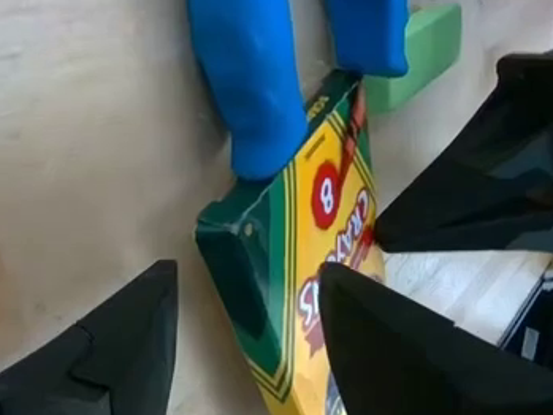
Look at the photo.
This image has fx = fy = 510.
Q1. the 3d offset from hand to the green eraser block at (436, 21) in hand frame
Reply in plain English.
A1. The TCP reaches the green eraser block after a tool-frame translation of 6.7 centimetres to the right, 5.1 centimetres up and 8.2 centimetres forward.

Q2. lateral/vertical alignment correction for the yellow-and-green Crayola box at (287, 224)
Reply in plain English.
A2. Pointing the fingers straight at the yellow-and-green Crayola box calls for a shift of 1.0 centimetres to the right and 0.6 centimetres up.

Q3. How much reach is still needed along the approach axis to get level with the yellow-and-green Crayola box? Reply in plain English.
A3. Along where the gripper points, the separation between its tips and the yellow-and-green Crayola box is 1.7 centimetres.

